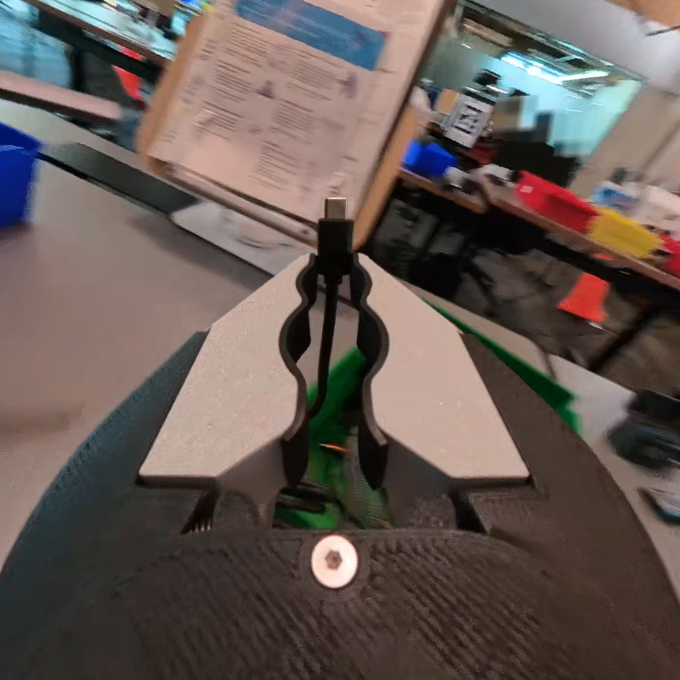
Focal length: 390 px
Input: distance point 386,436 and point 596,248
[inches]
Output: Approx. 75.3 inches.
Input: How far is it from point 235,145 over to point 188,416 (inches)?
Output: Approx. 20.1 inches.
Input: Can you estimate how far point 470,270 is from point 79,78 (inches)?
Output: Approx. 104.4 inches.
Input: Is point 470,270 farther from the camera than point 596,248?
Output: Yes.
